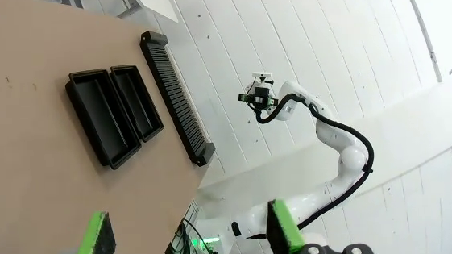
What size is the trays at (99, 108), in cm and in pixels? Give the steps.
True size ≈ 18.9 cm
Opposite edges: (82, 72), (124, 162)
Size in pixels = √((124 − 82)² + (162 − 72)²) = 99 px
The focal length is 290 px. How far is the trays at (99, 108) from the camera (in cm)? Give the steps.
Depth = focal length × true size / size in pixels = 290 × 18.9 / 99 = 55.4 cm
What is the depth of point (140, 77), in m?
0.761
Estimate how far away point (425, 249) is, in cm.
183.2
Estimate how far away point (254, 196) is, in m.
2.163
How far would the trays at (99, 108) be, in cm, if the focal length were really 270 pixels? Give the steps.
Depth = focal length × true size / size in pixels = 270 × 18.9 / 99 = 51.5 cm
